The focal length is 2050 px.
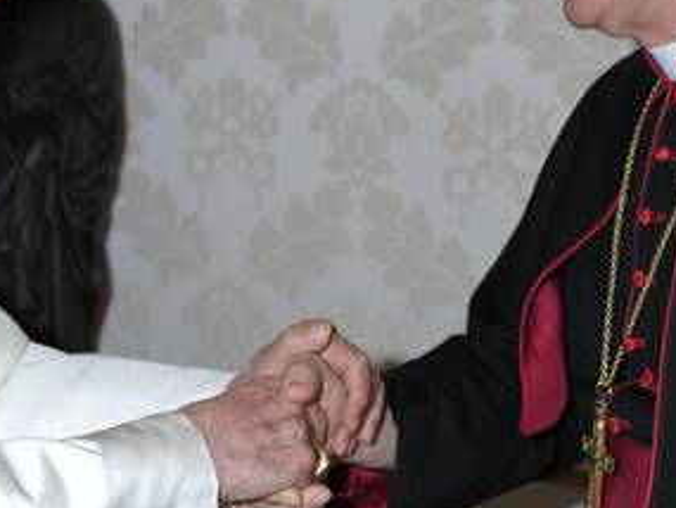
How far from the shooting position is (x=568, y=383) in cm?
273

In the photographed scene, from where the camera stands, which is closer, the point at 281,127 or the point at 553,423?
the point at 553,423

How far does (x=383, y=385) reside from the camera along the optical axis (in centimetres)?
274

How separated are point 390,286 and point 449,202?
21 centimetres

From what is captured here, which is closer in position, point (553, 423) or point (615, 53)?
point (553, 423)

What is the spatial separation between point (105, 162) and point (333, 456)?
1572mm

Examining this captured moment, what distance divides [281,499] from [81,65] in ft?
5.65

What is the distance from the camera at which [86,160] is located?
13.3 feet

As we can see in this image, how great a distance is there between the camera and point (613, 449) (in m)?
2.54

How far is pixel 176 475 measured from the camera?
7.27ft

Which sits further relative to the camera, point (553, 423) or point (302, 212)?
point (302, 212)

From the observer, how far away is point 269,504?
2.53 meters

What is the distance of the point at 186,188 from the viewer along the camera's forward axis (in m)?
4.18

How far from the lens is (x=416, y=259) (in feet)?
12.8

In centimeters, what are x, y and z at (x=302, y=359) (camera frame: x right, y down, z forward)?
(-5, 13, 263)

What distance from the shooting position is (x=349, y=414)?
265 centimetres

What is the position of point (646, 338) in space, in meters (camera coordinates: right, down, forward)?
(0.37, 0.10, 2.52)

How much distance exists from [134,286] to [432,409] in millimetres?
1604

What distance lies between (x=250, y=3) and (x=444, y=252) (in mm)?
640

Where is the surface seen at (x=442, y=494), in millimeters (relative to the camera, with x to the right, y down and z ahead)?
(137, 318, 2760)

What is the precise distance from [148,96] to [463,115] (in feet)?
2.38
